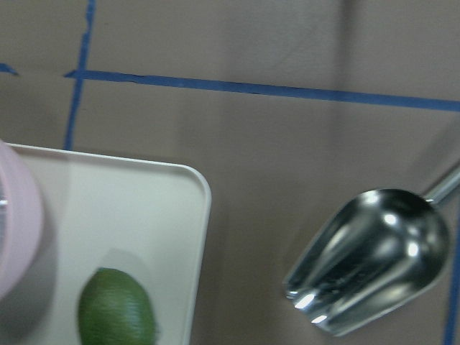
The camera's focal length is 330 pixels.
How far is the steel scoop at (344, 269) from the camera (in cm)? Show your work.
Physical size ≈ 15.1 cm
Opposite edges: (290, 299), (441, 216)
Apparent size = √((441 − 290)² + (299 − 216)²) = 172 px
Depth = focal length × physical size / apparent size = 330 × 15.1 / 172 = 29.0 cm
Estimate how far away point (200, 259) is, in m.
0.320
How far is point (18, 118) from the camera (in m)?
0.379
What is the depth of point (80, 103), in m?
0.363
